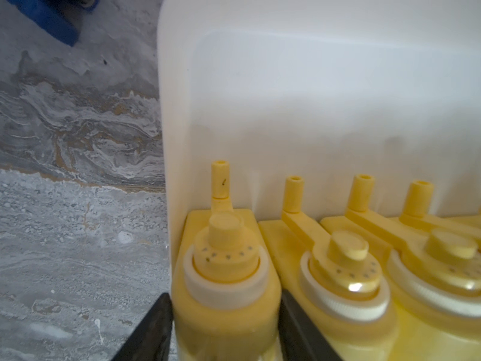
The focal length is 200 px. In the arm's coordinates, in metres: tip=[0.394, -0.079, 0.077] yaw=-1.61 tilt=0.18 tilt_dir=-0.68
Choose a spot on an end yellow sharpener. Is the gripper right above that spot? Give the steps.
End yellow sharpener: at (227, 274)
Going straight down, the gripper lands at: (216, 230)
Error right in the image ~ -0.001 m
Error up in the image ~ 0.029 m (as if seen from straight overhead; perspective puts the point's pixel below the landing spot)
Image right, in the arm's axes = (cos(yaw), sin(yaw)) = (cos(-1.61), sin(-1.61)) = (-0.039, -0.999)
Image up, in the arm's axes = (-sin(yaw), cos(yaw)) = (0.999, -0.039)
Move = error right * image right + error up * image up = -0.001 * (-0.039, -0.999) + 0.029 * (0.999, -0.039) = (0.029, 0.000) m
Target = tip + move = (0.394, -0.079) + (0.029, 0.000) = (0.423, -0.079) m
Length of the move = sqrt(0.029**2 + 0.000**2) = 0.029 m
Lined up (within 0.02 m)? 0.029 >= 0.02, so no
